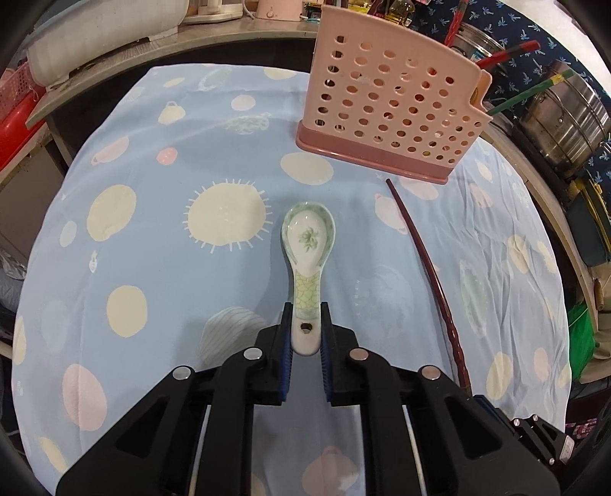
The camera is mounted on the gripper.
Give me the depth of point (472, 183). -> 25.2 cm
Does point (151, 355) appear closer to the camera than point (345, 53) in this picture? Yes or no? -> Yes
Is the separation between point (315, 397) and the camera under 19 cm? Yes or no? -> Yes
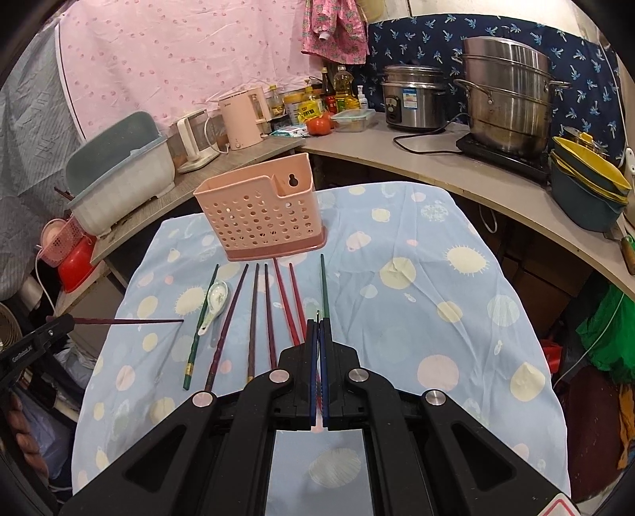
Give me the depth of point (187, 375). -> 27.2 cm
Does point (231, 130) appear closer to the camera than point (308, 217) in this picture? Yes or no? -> No
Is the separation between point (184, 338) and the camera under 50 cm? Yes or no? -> Yes
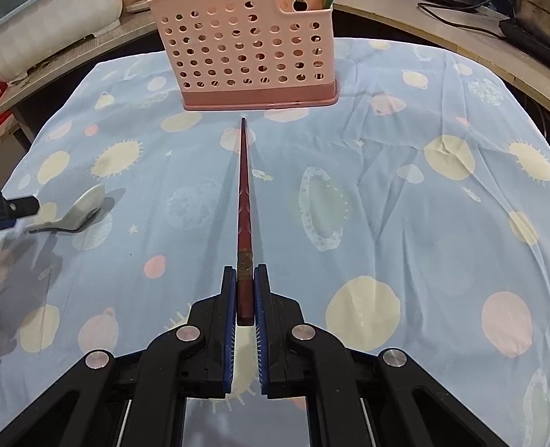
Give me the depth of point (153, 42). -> 52.2 cm
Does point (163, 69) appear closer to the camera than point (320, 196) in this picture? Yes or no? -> No
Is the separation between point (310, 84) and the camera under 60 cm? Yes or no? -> Yes
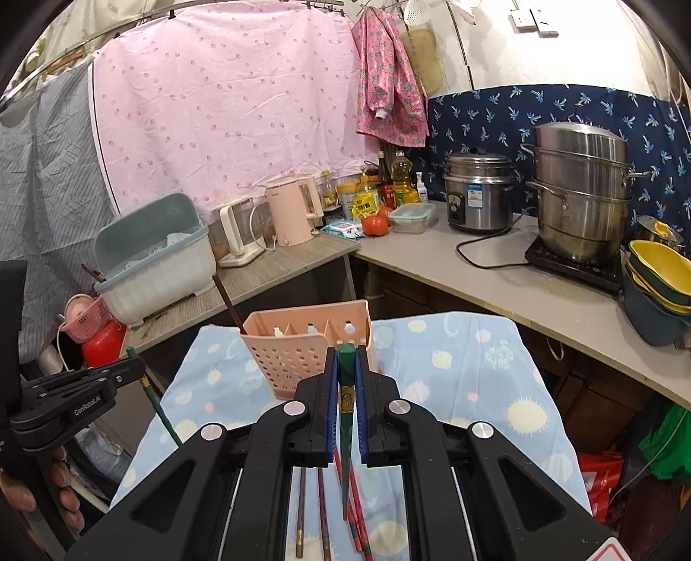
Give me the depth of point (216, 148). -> 80.1 cm
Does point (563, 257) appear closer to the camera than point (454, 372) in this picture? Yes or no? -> No
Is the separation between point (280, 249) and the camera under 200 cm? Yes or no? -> Yes
